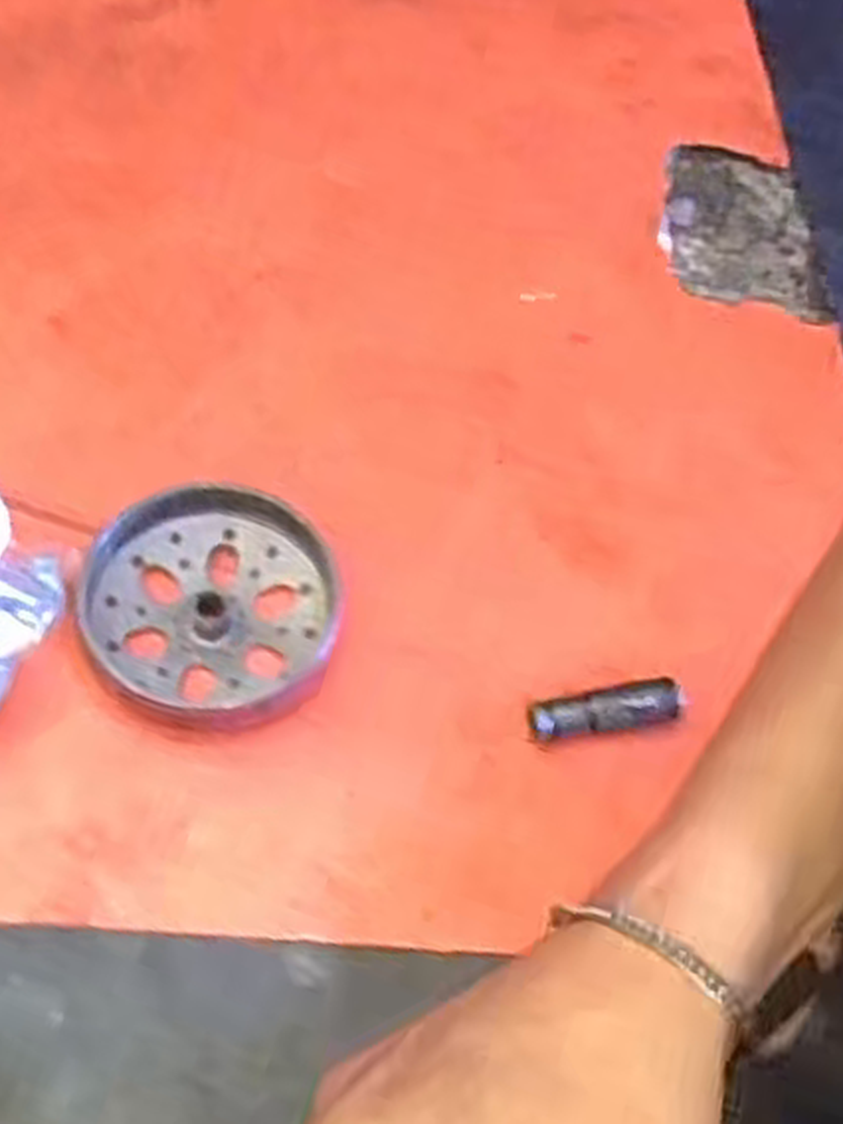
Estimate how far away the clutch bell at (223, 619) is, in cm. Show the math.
Edge pixels: (73, 605), (341, 605)
Real size ≈ 14.1 cm
Apparent size = 341 - 73 = 268 px
Focal length ≈ 1180 px
Distance from the camera = focal length * real size / apparent size = 1180 * 14.1 / 268 = 62.1 cm
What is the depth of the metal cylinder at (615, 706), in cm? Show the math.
Edge pixels: (528, 729), (683, 696)
Real size ≈ 8.1 cm
Apparent size = sqrt((683 - 528)^2 + (729 - 696)^2) = 158 px
Distance from the camera = focal length * real size / apparent size = 1180 * 8.1 / 158 = 60.5 cm
